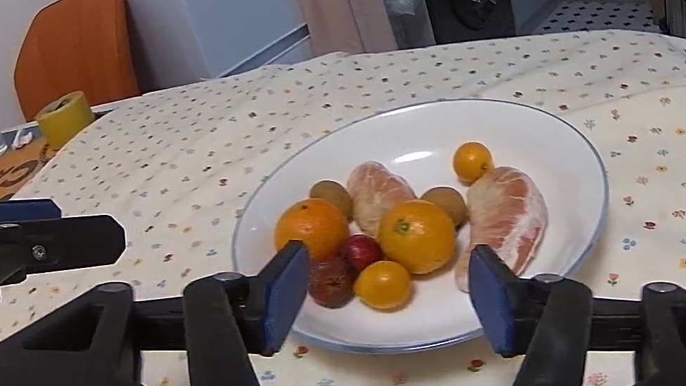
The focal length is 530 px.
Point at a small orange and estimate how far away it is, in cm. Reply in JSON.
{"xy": [314, 223], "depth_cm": 28.1}
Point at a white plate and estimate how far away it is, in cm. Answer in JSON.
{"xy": [416, 141], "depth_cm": 36.0}
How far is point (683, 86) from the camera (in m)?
0.346
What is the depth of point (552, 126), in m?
0.309
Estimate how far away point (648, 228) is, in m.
0.258
